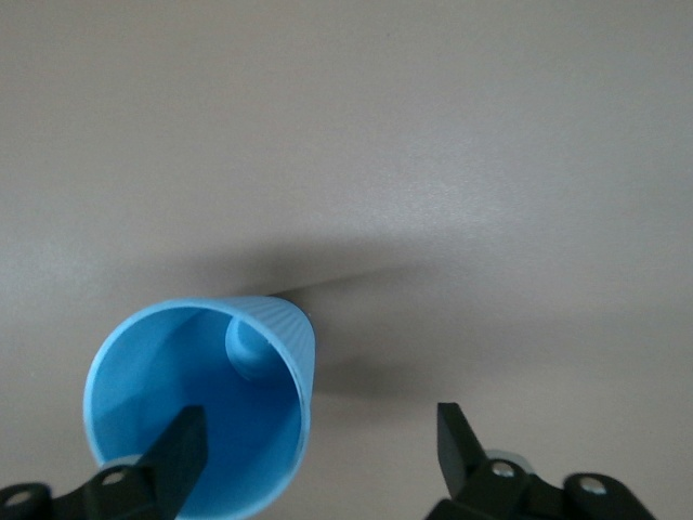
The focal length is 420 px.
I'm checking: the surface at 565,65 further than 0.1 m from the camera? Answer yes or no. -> Yes.
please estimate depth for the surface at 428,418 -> 26 cm.
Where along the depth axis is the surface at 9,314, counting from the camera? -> 27 cm.
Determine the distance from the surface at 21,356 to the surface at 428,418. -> 27 cm.
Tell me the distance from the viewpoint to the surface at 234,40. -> 25 cm.
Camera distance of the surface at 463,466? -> 11 cm.
